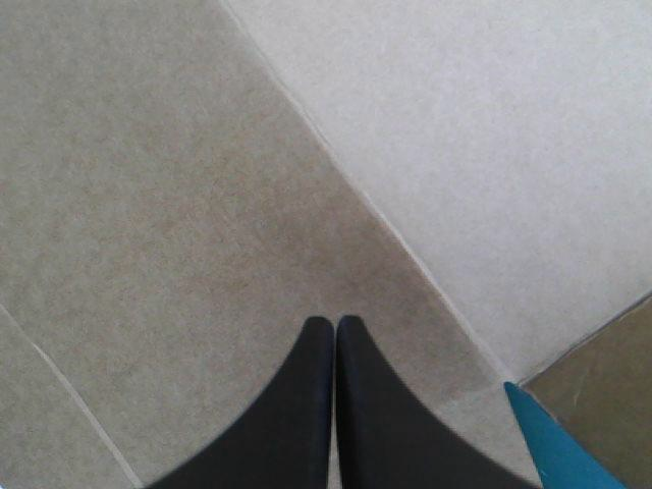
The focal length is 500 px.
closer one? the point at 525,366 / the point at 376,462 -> the point at 376,462
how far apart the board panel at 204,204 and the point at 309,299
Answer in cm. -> around 5.0 cm
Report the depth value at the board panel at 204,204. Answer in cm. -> around 17.9 cm
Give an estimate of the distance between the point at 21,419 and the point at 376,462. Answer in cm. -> around 25.2 cm
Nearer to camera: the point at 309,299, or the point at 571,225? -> the point at 571,225
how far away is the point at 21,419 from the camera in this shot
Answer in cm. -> around 25.0 cm
